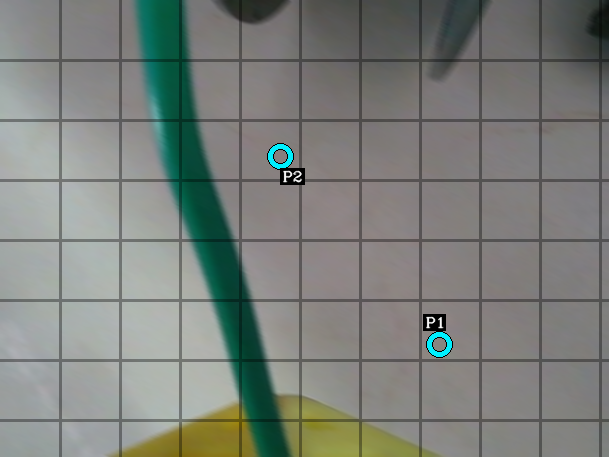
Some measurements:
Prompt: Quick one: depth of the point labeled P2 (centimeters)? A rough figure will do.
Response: approx. 21 cm

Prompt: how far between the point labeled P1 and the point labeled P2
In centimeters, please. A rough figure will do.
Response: approx. 10 cm

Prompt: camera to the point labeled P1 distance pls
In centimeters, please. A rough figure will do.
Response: approx. 20 cm

